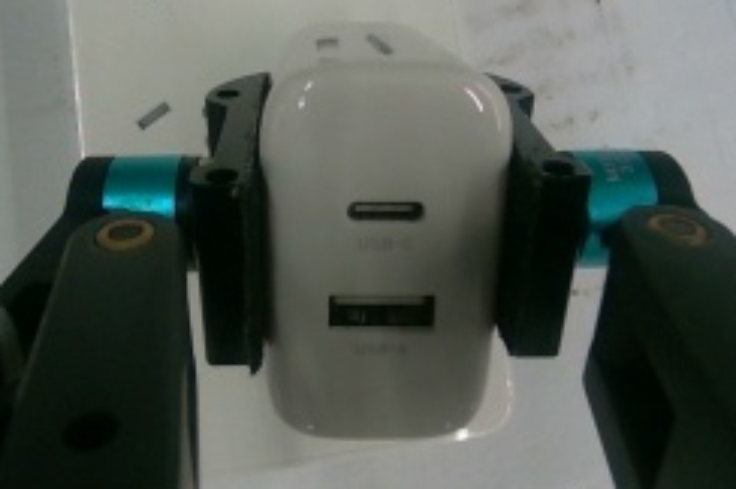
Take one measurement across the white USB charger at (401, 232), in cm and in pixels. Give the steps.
Physical span ≈ 3.1 cm
Edges: (269, 232), (499, 232)
Span in the image = 499 - 269 = 230 px
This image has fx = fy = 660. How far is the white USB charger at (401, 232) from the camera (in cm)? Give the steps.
Depth = focal length · physical span / span in the image = 660 · 3.1 / 230 = 8.9 cm
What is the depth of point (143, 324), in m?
0.062
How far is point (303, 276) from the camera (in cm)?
9.1
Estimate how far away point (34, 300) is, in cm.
7.7
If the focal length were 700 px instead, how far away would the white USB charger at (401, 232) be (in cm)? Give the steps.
Depth = focal length · physical span / span in the image = 700 · 3.1 / 230 = 9.4 cm
